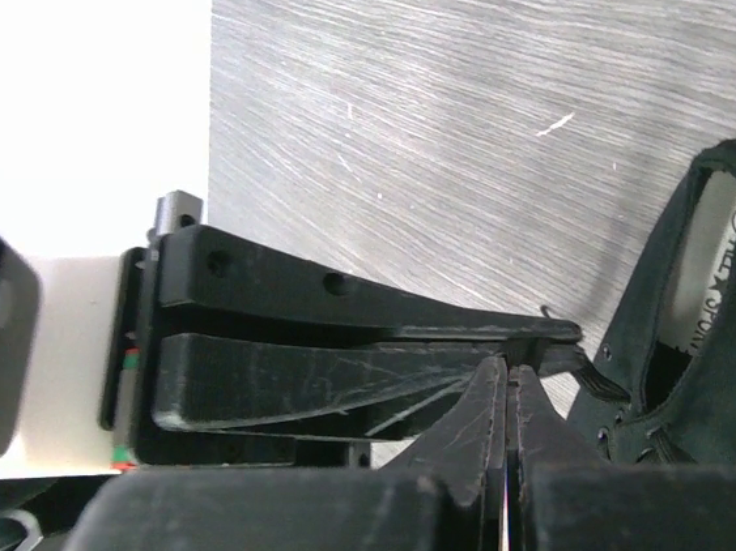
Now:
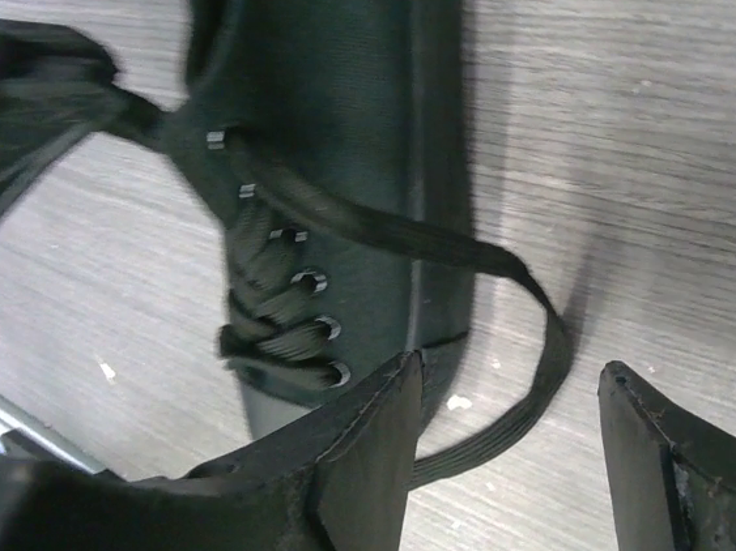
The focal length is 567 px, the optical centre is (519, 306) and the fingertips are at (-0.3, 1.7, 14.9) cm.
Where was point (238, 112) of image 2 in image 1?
[667, 420]
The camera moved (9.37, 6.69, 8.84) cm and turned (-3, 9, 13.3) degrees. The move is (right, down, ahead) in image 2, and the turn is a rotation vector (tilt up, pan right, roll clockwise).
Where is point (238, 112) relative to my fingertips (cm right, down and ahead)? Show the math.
Same point in image 1: (667, 420)
Lens distortion: small
With the camera's turn undone = (667, 420) rotated by (3, -9, -13.3) degrees = (593, 361)
Parallax in x = 593 - 238 = 355 px
Pixels from centre = 593 - 519 = 74 px
Depth = (focal length · move right - pixels from centre · move ahead) / parallax = (567 · 9.37 - 74 · 8.84) / 355 = (5312.79 - 654.16) / 355 = 4658.63 / 355 = 13.1 cm
Right of the camera = (x - centre x) · depth / focal length = (238 - 519) · 13.1 / 567 = -6.5 cm
Down from the camera = (y - centre y) · depth / focal length = (112 - 306) · 13.1 / 567 = -4.5 cm
From the fingertips = (right, down, depth) - fingertips = (-6.5, -4.5, 13.1) - (-0.3, 1.7, 14.9) = (-6.2, -6.2, -1.8) cm
Between the fingers? no
